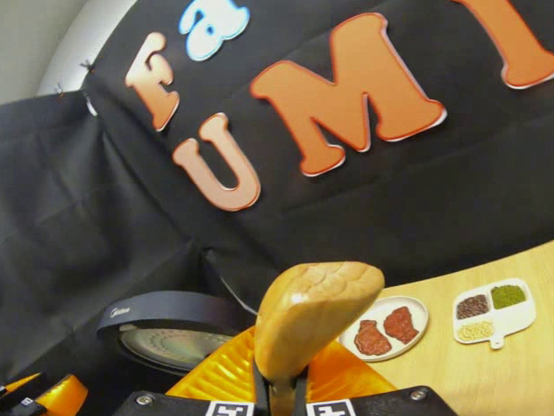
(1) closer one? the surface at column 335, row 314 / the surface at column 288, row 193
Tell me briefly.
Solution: Looks like the surface at column 335, row 314.
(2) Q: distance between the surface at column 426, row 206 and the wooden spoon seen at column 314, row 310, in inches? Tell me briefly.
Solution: 23.9 inches
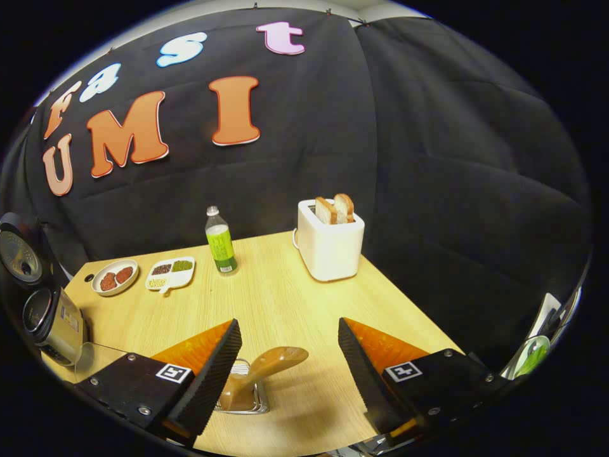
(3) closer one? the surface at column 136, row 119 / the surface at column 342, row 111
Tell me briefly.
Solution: Looks like the surface at column 136, row 119.
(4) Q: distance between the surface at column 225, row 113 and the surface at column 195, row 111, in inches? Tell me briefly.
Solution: 4.3 inches
